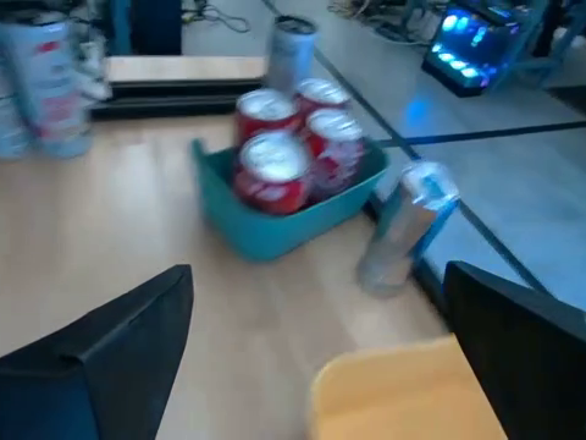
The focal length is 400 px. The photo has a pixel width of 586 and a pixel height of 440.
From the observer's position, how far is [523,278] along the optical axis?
1.70 meters

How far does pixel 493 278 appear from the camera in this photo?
9.6cm

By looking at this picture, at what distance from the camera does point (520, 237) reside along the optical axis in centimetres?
188.7

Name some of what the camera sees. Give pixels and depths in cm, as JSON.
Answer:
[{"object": "teal tray", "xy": [274, 226], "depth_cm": 35.6}, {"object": "silver can", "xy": [407, 230], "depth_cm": 34.9}]

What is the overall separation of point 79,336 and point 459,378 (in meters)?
0.35

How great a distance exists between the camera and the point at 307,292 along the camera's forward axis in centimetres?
39.8

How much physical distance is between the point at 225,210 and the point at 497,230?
183.7 cm

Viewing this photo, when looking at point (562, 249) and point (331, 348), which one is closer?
point (331, 348)

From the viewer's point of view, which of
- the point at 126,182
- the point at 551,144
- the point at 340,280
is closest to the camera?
the point at 340,280

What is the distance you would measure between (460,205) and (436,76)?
1550 mm

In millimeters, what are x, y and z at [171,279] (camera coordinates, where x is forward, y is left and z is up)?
(92, 29, -14)

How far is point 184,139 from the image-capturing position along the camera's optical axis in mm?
538

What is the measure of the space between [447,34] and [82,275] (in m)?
3.31

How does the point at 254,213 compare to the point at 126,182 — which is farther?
the point at 126,182

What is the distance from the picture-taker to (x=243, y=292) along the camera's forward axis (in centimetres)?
38.4

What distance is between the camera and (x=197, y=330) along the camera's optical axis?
348 mm

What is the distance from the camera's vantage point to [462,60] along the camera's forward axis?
2.96m

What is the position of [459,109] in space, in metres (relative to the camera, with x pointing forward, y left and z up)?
(2.768, -1.155, 0.768)
